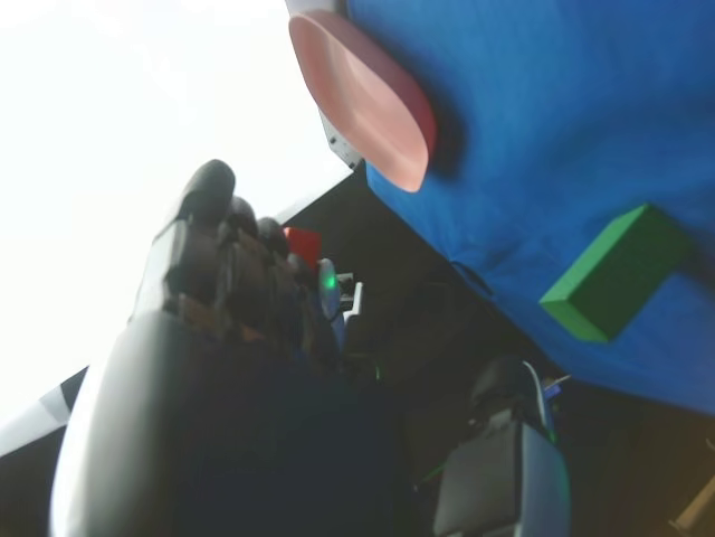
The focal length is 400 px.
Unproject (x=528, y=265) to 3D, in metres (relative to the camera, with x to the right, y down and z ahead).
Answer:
(0.120, -0.029, 0.285)

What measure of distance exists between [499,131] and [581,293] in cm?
9.8

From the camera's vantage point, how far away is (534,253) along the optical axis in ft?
0.87

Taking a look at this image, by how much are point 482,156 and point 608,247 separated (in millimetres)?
102

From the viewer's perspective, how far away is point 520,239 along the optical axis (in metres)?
0.27

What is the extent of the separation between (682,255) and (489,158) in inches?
4.38

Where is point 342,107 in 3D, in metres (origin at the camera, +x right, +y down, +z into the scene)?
(-0.020, -0.164, 0.320)

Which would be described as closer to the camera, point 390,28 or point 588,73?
point 588,73

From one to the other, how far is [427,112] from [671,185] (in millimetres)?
133

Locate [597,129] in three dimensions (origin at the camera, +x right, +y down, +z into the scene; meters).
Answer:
(0.090, -0.068, 0.145)

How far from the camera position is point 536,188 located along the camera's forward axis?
8.14 inches

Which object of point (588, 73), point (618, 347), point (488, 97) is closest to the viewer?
point (588, 73)

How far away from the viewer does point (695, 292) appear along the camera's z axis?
17.5 cm

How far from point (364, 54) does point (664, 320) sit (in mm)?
226

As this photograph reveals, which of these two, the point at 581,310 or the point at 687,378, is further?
the point at 687,378

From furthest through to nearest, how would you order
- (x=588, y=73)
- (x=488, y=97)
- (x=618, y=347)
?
(x=618, y=347) → (x=488, y=97) → (x=588, y=73)

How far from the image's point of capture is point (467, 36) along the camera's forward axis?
161mm

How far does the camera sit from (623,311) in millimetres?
146

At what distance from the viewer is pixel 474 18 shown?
0.497ft

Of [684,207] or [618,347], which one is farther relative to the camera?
[618,347]

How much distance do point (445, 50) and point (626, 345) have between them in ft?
0.77

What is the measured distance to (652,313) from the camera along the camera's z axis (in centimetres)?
21.6

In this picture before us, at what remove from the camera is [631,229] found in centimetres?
15.0
